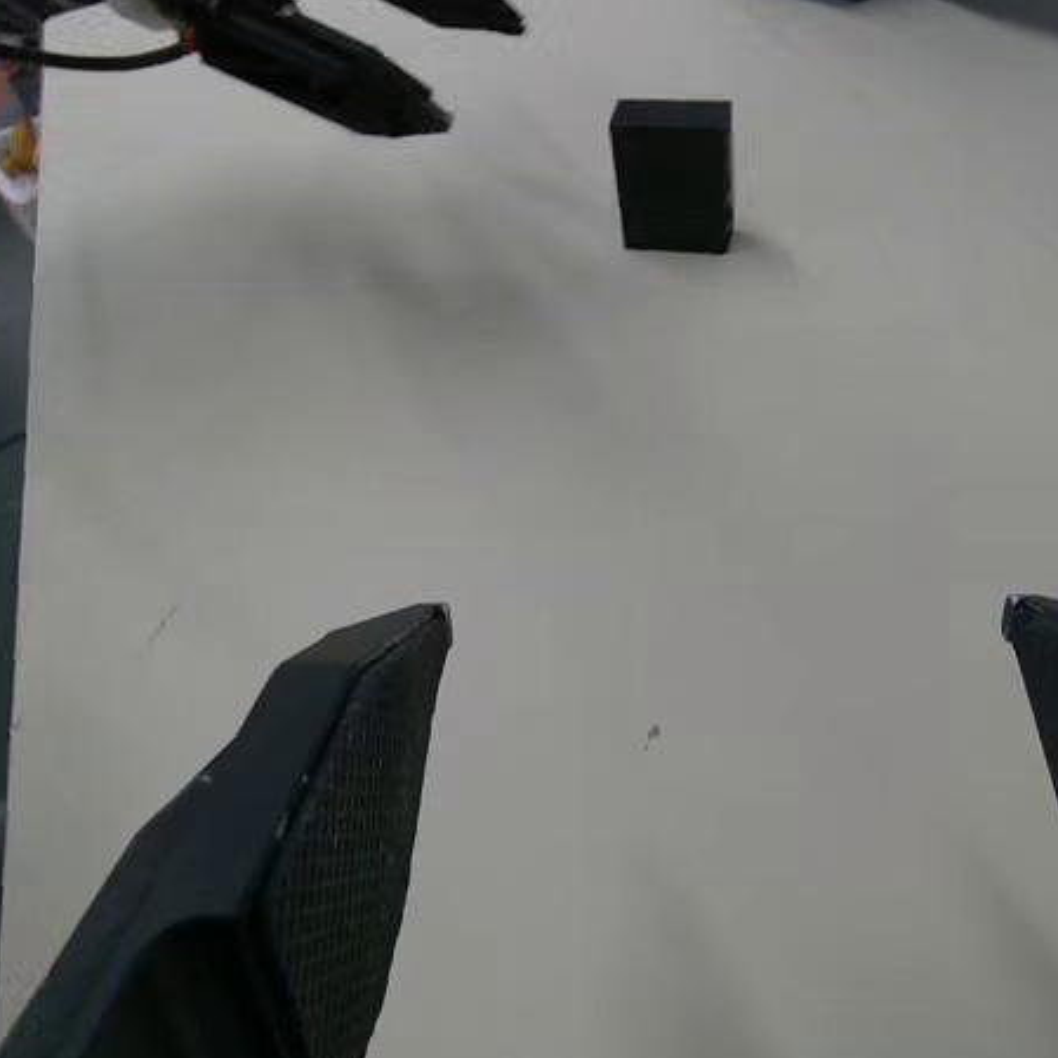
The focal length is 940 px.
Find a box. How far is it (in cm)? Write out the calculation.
Pixel: (672, 177)
Endpoints: (672, 100), (672, 250)
Apparent size = 250 - 100 = 150 px
Actual size ≈ 5.4 cm
Depth = focal length × actual size / apparent size = 940 × 5.4 / 150 = 33.8 cm
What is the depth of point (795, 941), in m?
0.19
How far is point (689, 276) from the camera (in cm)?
35.7
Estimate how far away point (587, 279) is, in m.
0.36
